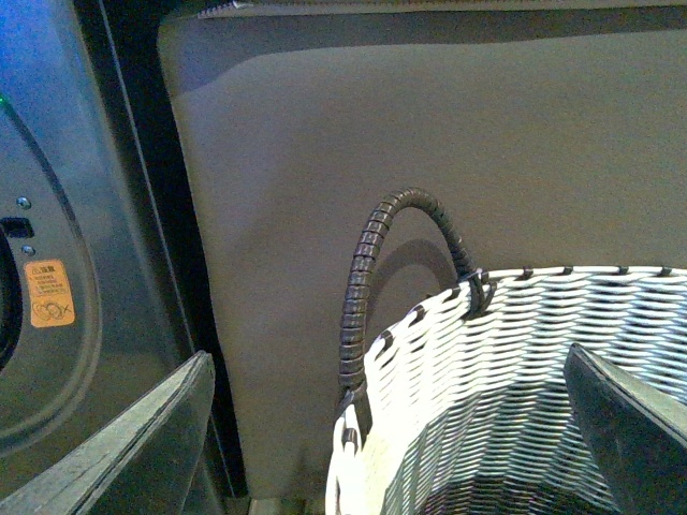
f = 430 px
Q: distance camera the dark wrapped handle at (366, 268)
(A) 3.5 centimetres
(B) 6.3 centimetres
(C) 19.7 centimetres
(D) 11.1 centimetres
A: (C) 19.7 centimetres
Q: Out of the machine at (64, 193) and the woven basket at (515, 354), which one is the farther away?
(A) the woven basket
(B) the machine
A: (A) the woven basket
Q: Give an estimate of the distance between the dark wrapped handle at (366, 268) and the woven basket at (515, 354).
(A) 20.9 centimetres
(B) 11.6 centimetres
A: (A) 20.9 centimetres
